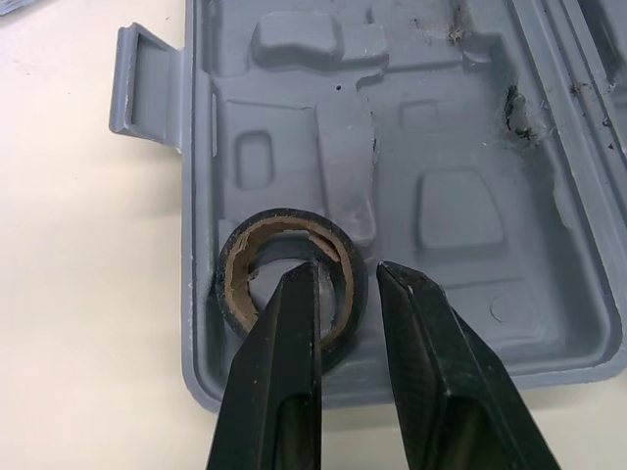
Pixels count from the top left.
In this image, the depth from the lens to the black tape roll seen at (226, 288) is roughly 0.109 m.
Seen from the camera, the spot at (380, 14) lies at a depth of 0.150 m.
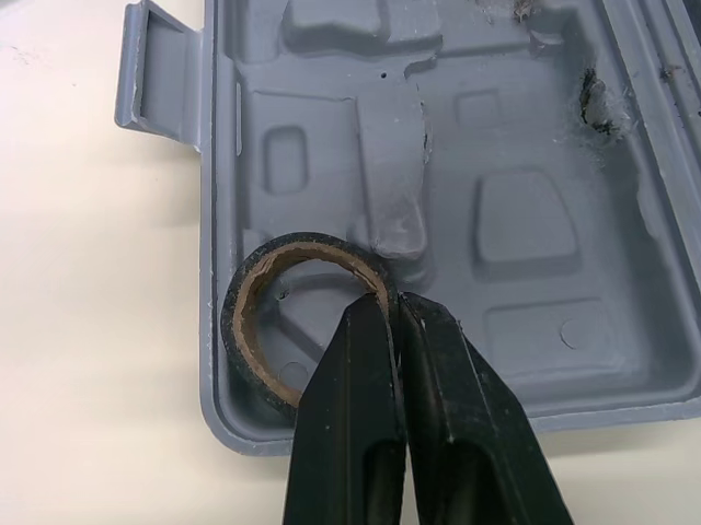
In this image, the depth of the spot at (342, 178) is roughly 0.125 m.
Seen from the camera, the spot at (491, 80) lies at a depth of 0.135 m.
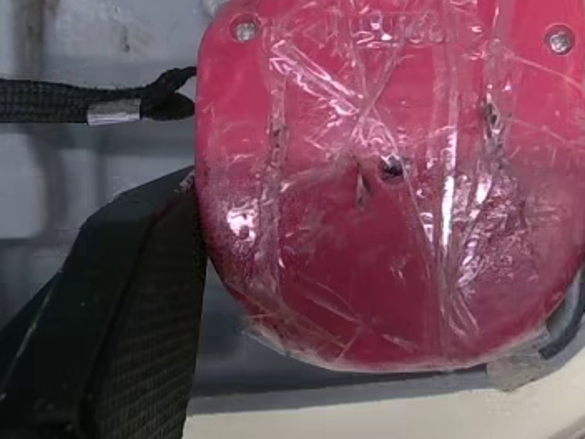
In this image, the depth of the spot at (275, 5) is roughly 0.090 m.
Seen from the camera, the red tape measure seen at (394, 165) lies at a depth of 0.087 m.
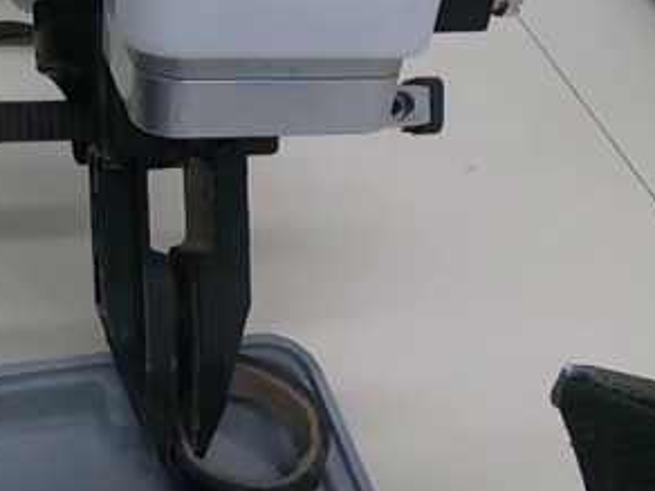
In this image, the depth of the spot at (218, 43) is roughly 0.119 m.
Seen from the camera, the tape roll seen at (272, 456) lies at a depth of 0.223 m.
